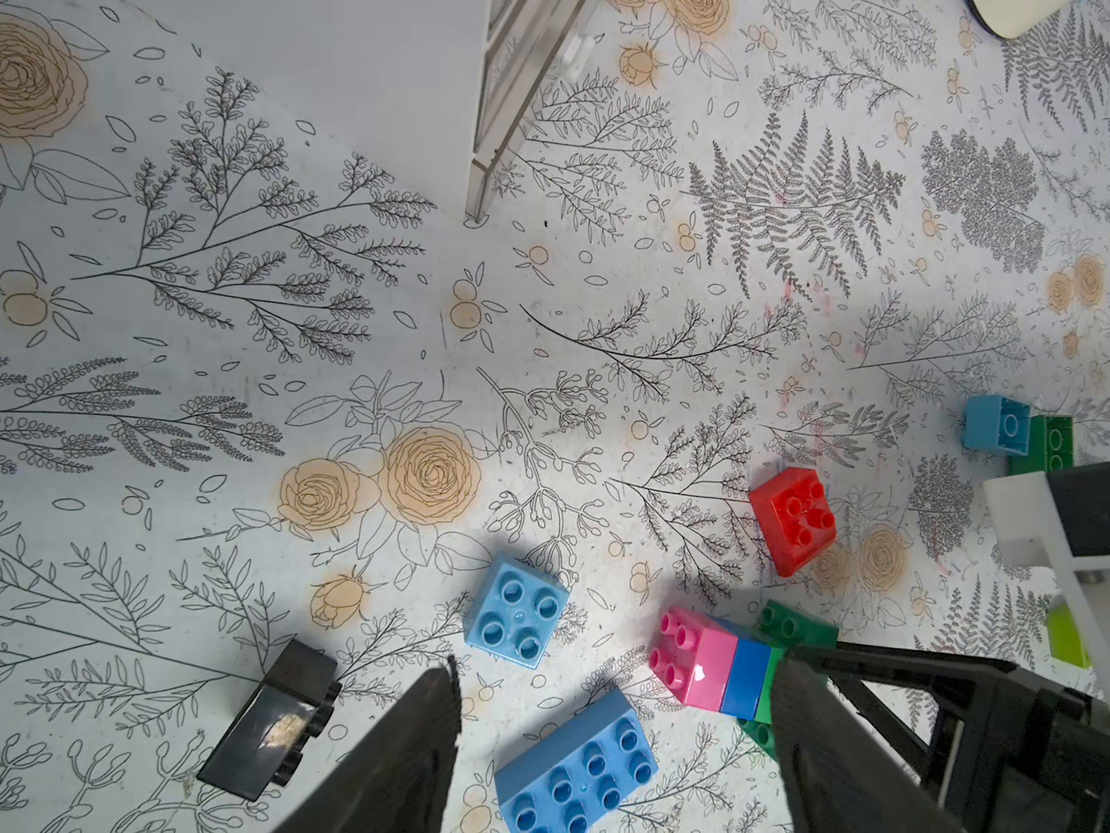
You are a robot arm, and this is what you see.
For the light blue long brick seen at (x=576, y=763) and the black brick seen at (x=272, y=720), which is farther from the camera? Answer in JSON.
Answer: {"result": "light blue long brick"}
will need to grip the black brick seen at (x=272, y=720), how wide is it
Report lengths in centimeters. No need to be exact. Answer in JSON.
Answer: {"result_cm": 2}
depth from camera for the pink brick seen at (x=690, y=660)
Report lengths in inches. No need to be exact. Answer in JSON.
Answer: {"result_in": 8}
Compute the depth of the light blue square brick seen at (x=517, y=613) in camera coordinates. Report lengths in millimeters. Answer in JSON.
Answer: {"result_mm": 189}
